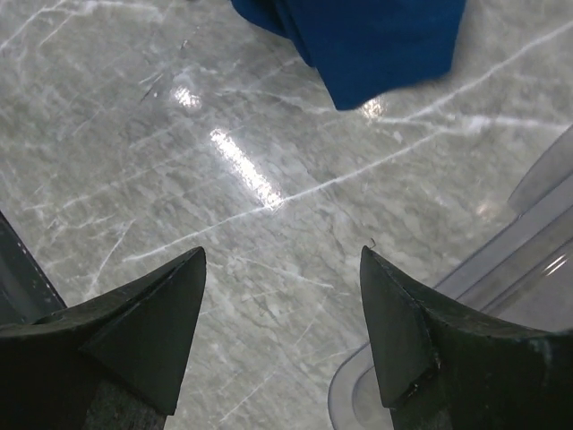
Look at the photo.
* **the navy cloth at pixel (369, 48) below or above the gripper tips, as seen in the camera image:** Above.
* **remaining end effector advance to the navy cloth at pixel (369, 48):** 0.165 m.
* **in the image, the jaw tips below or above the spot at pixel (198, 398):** Above.
